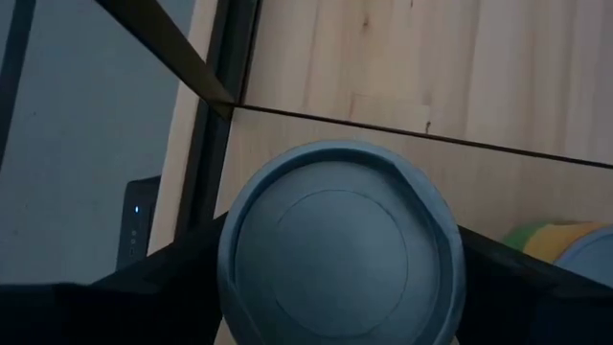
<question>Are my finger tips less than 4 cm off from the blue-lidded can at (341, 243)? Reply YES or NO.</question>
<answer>YES</answer>
